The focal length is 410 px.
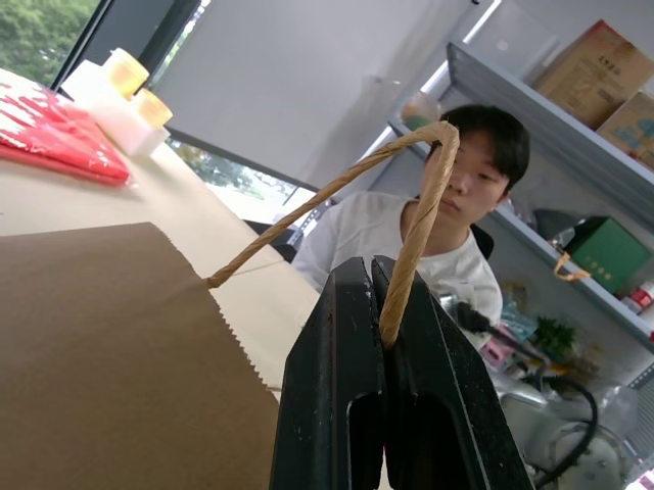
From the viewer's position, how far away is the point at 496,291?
86.7 cm

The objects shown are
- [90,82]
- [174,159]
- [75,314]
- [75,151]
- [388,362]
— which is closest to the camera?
[388,362]

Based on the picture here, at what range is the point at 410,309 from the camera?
6.9 centimetres

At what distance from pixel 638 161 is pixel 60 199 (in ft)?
5.230

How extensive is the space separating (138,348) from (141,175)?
56.8 centimetres

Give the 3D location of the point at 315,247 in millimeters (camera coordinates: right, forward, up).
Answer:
(-32, 984, -10)

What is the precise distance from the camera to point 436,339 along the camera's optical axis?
0.207 feet

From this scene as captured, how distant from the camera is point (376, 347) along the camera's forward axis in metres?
0.061

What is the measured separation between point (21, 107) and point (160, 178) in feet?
0.684

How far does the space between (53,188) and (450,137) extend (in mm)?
475

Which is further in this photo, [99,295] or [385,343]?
[99,295]

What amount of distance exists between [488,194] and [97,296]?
77.6 cm

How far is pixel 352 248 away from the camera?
37.21 inches

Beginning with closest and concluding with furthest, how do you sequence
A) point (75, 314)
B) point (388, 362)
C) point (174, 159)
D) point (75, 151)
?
point (388, 362) → point (75, 314) → point (75, 151) → point (174, 159)

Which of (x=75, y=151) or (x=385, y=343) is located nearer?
(x=385, y=343)

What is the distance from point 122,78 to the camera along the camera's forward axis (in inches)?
23.67

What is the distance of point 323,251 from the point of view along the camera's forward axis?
0.974 metres

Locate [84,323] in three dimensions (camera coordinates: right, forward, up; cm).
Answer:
(-6.4, 10.4, -2.1)

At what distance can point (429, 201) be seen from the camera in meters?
0.071

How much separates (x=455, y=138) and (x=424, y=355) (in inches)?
1.49

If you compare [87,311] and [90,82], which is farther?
[90,82]

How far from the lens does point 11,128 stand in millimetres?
414

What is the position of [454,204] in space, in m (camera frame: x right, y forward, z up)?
(0.248, 0.796, 0.076)
